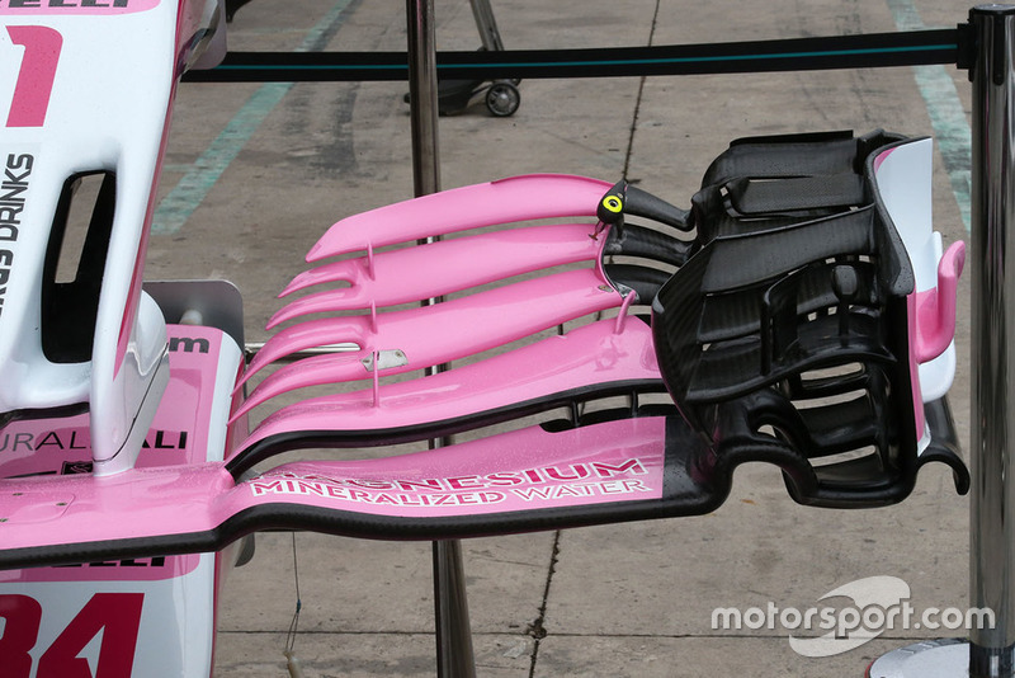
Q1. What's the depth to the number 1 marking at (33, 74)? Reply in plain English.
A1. Along the camera's viewing axis, the number 1 marking at (33, 74) is 2.19 m out.

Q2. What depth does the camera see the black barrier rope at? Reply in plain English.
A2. The depth of the black barrier rope is 2.92 m.

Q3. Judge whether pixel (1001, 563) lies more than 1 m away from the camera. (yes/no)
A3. Yes

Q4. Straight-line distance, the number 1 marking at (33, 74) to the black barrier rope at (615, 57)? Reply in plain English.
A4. The Euclidean distance from the number 1 marking at (33, 74) to the black barrier rope at (615, 57) measures 1.01 m.

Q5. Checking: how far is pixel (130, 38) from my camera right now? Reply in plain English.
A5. The distance between the lens and pixel (130, 38) is 2.23 m.

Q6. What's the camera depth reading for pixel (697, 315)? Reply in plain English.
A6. From where the picture was taken, pixel (697, 315) is about 1.98 m away.

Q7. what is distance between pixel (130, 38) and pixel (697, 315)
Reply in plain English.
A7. The 3D distance between pixel (130, 38) and pixel (697, 315) comes to 0.73 m.

